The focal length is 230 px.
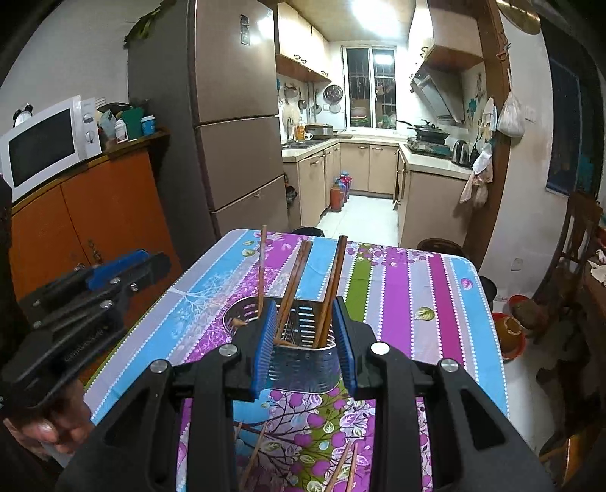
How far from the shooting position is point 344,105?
2852mm

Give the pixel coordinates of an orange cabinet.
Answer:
(94,211)

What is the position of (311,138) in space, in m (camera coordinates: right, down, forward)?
(0.082, -1.418, 2.720)

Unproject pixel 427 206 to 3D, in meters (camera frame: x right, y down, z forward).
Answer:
(0.858, -0.310, 1.453)

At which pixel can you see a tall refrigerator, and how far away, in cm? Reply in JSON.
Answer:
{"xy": [234, 114], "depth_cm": 81.3}

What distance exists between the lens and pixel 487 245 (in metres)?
1.140

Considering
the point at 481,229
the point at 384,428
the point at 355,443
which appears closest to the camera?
the point at 384,428

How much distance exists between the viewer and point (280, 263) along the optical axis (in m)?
0.601

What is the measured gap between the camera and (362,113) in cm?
295.9

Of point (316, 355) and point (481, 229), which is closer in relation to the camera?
point (316, 355)

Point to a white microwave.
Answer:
(46, 143)

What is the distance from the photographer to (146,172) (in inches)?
29.81

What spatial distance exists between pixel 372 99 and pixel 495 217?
8.816ft

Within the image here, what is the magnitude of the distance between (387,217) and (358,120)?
5.434 feet

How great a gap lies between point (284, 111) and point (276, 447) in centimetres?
285.6

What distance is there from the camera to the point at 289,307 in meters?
0.291

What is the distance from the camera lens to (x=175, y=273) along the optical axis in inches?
39.73

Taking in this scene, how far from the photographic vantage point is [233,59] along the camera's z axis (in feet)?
2.268

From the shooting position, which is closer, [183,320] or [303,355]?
[303,355]

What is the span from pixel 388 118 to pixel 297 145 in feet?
5.518
